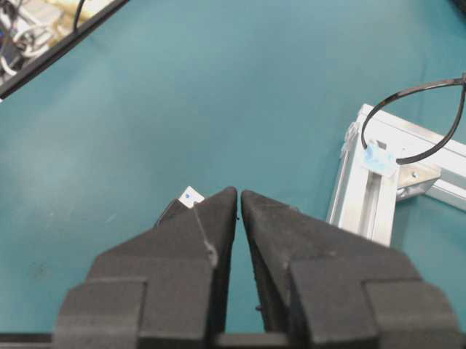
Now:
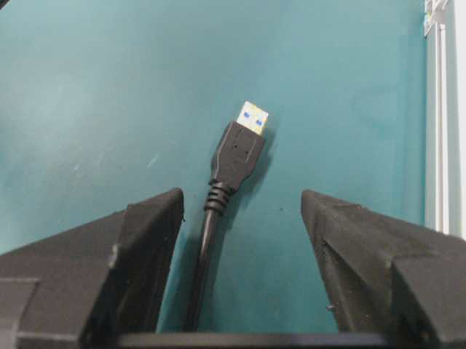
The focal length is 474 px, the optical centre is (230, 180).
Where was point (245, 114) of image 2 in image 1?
[186, 195]
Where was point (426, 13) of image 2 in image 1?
[345, 141]
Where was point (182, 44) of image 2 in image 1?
[152, 135]
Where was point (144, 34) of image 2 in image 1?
[125, 123]
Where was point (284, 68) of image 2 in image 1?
[226, 165]
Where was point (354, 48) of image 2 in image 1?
[284, 159]
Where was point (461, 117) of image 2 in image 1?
[341, 222]
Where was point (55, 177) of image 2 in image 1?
[34, 219]
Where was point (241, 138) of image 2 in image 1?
[179, 212]
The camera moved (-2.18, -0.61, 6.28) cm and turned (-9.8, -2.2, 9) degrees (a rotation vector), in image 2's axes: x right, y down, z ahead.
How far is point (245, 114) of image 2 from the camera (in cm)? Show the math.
In image 1: (186, 195)
Lens distortion: small
Without the rotation = (186, 195) rotated by (9.8, 2.2, -9) degrees = (200, 119)
Shift in x = 200 − 245 = -45 px
Pixels from centre = 200 − 230 = -30 px
Depth = (focal length × move right − pixels from centre × move ahead) ÷ shift = (474 × (-2.18) − (-30) × 6.28) ÷ (-45) = (-1033.32 − (-188.4)) ÷ (-45) = -844.92 ÷ (-45) = 18.8 cm
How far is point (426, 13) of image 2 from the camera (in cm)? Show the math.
In image 1: (345, 141)
Lens distortion: small
Without the rotation = (345, 141) rotated by (9.8, 2.2, -9) degrees = (354, 37)
Shift in x = 354 − 426 = -72 px
Pixels from centre = 354 − 230 = 124 px
Depth = (focal length × move right − pixels from centre × move ahead) ÷ shift = (474 × (-2.18) − 124 × 6.28) ÷ (-72) = (-1033.32 − 778.72) ÷ (-72) = -1812.04 ÷ (-72) = 25.2 cm
